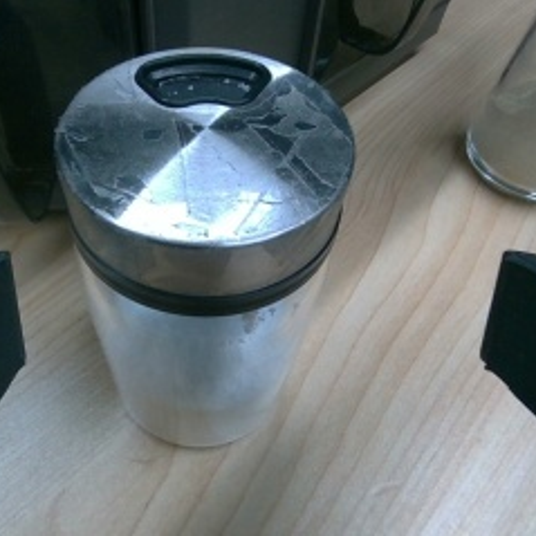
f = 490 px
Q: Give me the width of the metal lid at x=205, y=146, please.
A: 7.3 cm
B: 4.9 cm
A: B
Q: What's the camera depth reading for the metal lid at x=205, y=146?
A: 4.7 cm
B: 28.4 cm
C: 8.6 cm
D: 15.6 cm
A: C
